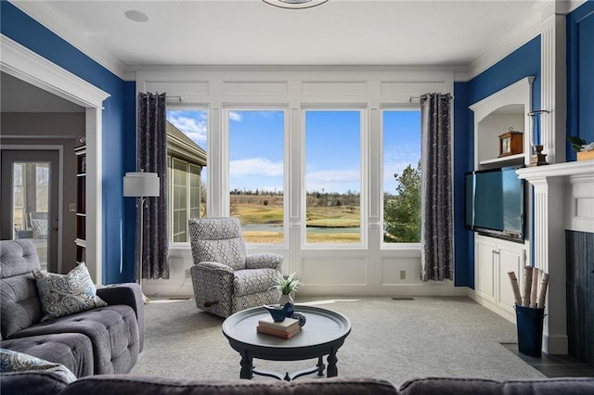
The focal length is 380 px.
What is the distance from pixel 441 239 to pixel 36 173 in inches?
245

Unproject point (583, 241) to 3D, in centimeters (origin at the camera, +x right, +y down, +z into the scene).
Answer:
(223, 34, 293)

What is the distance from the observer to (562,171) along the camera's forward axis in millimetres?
2865

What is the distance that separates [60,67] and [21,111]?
2.95 metres

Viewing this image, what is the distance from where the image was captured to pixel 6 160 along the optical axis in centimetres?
604

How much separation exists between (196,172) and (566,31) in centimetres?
430

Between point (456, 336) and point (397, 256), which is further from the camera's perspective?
point (397, 256)

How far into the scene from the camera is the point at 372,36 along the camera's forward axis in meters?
3.99

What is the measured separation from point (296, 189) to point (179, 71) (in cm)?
219

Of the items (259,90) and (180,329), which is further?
(259,90)

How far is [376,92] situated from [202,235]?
2.87 metres

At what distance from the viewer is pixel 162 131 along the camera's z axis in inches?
192

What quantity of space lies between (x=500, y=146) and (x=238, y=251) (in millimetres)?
3280

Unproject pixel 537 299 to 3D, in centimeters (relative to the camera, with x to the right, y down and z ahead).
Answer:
(205, 86, 320)

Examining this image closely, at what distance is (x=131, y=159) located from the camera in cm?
495

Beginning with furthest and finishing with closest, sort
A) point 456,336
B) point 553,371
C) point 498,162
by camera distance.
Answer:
point 498,162
point 456,336
point 553,371

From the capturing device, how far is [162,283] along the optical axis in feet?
16.3

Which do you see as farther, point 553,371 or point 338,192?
point 338,192

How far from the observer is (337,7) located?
3.37 m

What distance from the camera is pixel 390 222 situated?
5086mm

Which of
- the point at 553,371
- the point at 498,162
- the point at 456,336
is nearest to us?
the point at 553,371

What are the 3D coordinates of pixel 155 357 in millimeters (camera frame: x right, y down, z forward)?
(-1122, 1270, 2984)

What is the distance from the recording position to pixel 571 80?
317 centimetres
